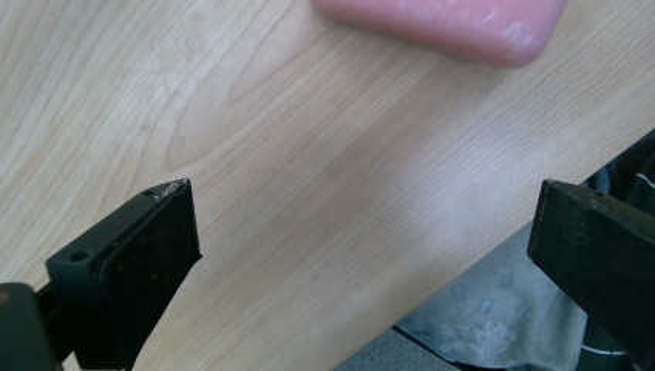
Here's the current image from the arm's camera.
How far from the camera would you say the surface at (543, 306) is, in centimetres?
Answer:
Roughly 20.1 cm from the viewpoint.
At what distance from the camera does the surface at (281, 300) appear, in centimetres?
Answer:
16.4 cm from the camera.
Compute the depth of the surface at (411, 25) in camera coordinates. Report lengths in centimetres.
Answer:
10.4 cm.
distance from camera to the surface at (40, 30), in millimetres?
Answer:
Maybe 129 mm.
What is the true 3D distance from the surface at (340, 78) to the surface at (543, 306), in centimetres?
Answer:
Close to 18.3 cm.
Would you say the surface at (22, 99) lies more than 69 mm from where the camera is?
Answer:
yes
